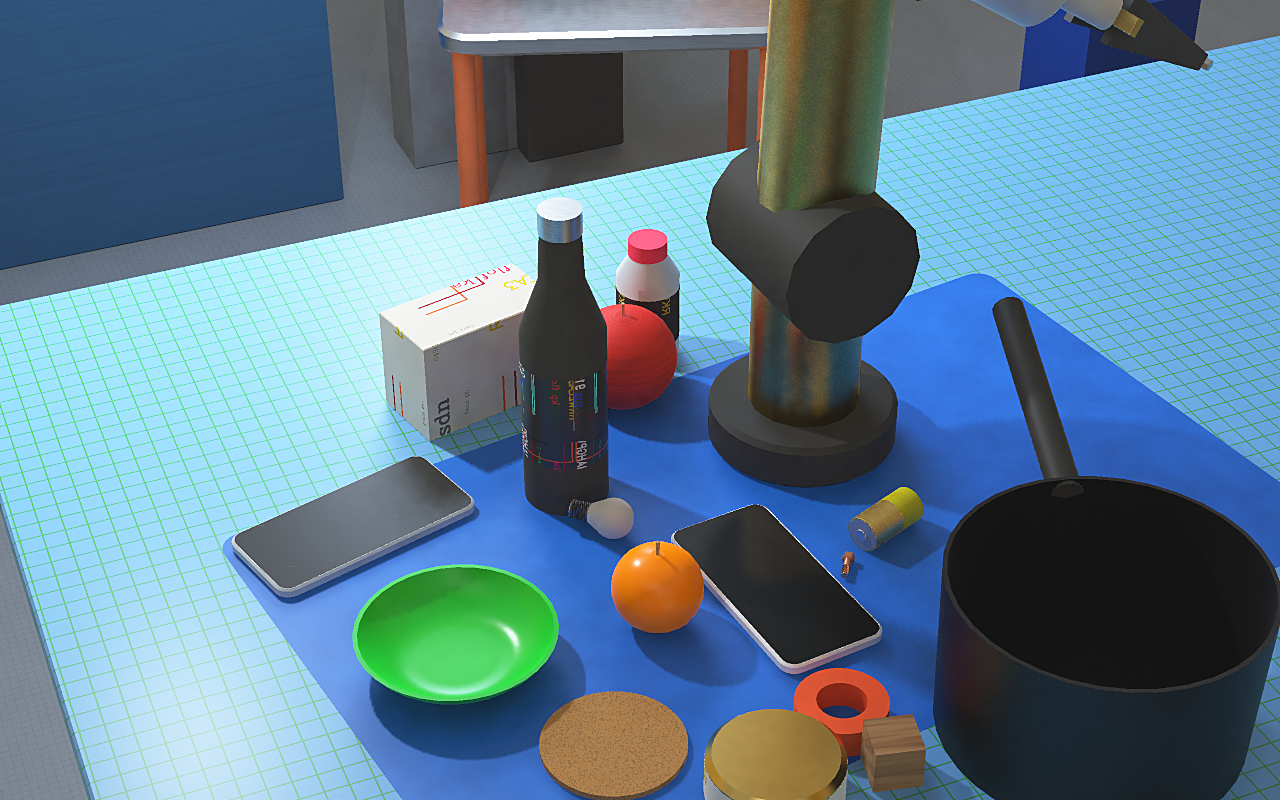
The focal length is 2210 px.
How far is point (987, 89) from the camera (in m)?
3.564
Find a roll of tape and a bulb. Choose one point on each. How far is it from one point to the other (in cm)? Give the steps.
Roll of tape: at (844, 694), depth ≈ 138.9 cm
Bulb: at (605, 516), depth ≈ 151.4 cm
Offset across the image ≈ 18.5 cm
Depth offset = 151.4 − 138.9 = 12.5 cm
Total distance = √(offset across the image² + depth offset²) = √(18.5² + 12.5²) = 22.3 cm
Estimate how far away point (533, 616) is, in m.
1.442
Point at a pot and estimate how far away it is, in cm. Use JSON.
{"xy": [1097, 622], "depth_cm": 145.3}
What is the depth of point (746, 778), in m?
1.294
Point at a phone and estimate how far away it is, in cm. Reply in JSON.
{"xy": [777, 589], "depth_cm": 147.4}
